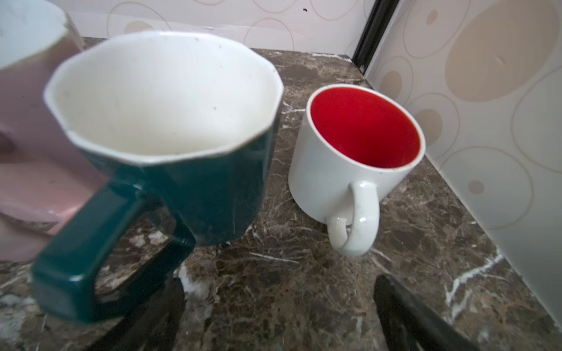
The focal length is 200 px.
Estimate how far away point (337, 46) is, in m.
0.416
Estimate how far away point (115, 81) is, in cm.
8.5
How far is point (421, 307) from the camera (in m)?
0.069
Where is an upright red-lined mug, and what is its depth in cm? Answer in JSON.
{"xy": [350, 170], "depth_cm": 11.5}
